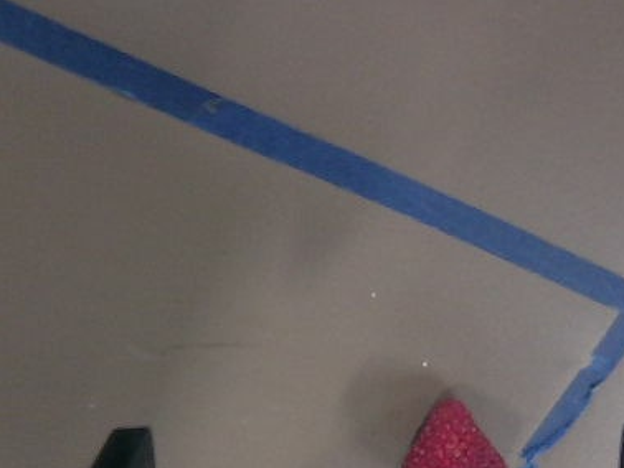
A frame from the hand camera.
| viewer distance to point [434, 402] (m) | 0.23 |
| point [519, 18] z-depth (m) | 0.19 |
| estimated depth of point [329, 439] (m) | 0.23 |
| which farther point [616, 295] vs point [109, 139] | point [616, 295] |
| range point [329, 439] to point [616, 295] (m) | 0.09 |
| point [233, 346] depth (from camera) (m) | 0.22 |
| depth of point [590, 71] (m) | 0.20 |
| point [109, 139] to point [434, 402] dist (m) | 0.12 |
